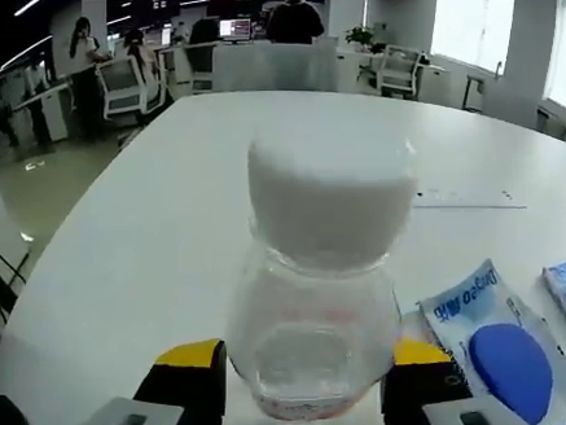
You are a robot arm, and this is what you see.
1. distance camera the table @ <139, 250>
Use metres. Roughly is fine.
About 0.27 metres
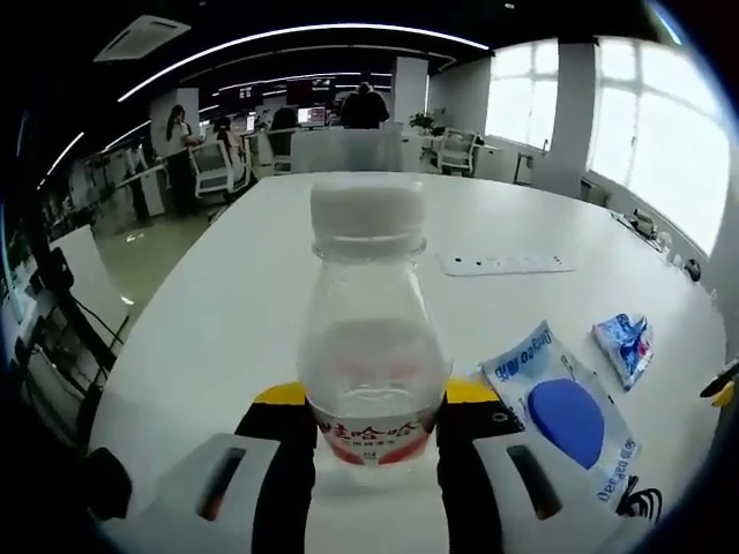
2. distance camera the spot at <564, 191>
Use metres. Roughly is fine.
About 1.12 metres
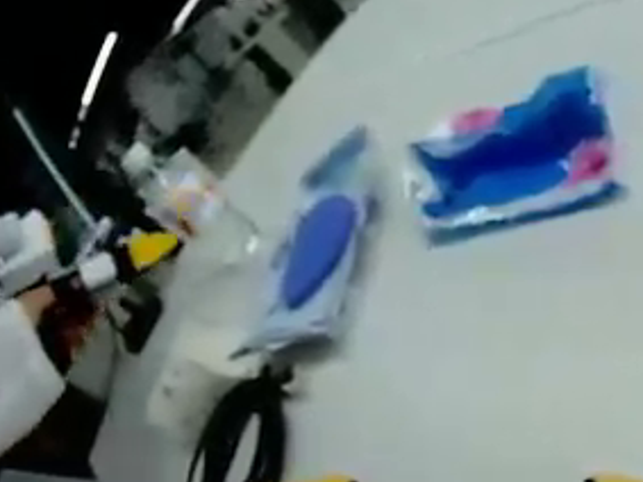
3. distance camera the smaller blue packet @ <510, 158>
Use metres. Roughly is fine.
About 0.26 metres
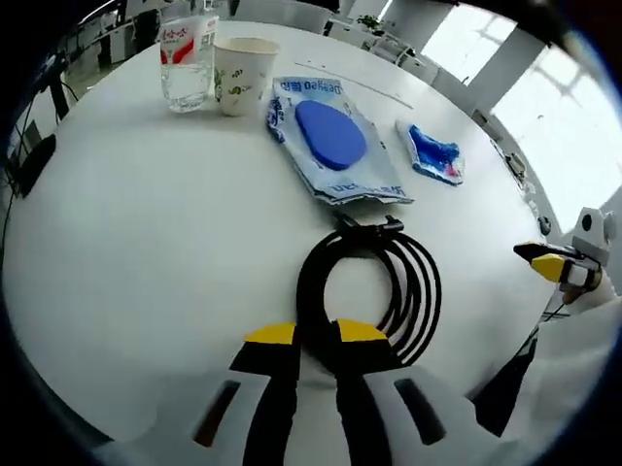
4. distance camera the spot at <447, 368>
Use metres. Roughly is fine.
About 0.14 metres
